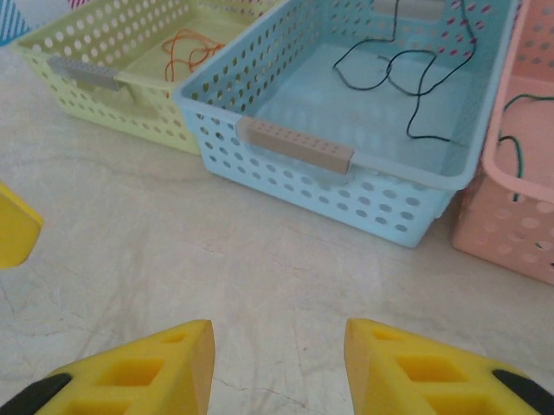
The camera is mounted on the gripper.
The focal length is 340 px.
[request] Would turning the camera left swing it toward or away from the pink basket at (505,226)?
[reply] away from
[request] If this photo were printed on thin paper and viewed from the front, which side would the yellow basket at (106,47) be on, right or left?
[reply] left
